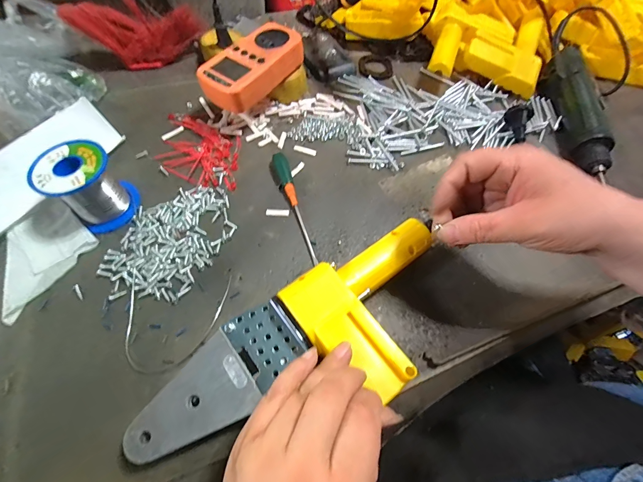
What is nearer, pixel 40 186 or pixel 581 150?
pixel 40 186

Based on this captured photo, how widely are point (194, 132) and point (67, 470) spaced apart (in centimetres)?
34.5

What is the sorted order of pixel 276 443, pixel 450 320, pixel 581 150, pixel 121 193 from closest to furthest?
pixel 276 443
pixel 450 320
pixel 121 193
pixel 581 150

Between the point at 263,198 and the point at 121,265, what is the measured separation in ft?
0.499

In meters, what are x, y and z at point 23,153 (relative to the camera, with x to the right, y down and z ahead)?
(-0.303, -0.089, 0.326)

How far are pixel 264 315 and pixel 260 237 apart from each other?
9.6cm

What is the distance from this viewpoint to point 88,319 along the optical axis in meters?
0.280

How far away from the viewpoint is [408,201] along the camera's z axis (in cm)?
35.5

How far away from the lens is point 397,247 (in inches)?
11.06

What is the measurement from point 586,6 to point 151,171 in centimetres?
66.1

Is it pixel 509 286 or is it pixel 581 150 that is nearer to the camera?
pixel 509 286

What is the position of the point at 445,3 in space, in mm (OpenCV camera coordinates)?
(189, -363, 491)

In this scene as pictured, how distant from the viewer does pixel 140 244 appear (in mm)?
316

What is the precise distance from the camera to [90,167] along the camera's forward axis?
28.9 cm

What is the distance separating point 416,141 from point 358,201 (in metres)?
0.119

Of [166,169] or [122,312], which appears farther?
[166,169]

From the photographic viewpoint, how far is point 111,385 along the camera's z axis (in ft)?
0.843

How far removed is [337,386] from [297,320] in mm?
73

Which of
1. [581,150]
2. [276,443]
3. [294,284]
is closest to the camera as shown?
[276,443]

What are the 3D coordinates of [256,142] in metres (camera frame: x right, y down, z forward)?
(-0.080, -0.122, 0.397)

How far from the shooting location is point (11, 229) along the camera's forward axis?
0.315 metres

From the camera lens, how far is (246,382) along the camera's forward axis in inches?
9.33

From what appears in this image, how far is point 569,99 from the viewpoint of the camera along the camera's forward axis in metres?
0.428
